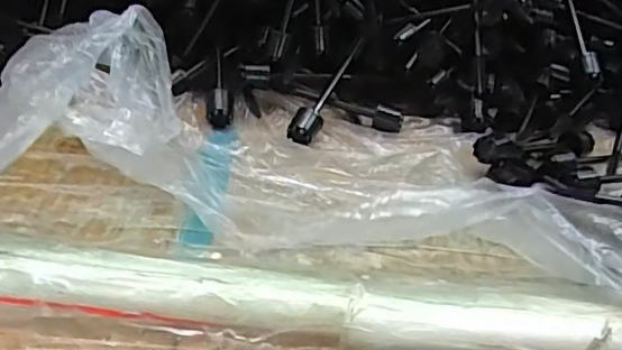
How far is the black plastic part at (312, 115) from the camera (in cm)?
35.3
